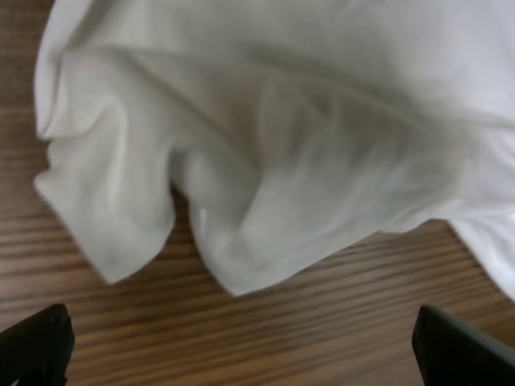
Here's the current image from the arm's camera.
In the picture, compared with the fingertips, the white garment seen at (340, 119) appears higher.
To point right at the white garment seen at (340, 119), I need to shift 34 mm right and 42 mm up.
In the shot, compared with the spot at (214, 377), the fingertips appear higher.
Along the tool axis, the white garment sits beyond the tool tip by 53 mm.
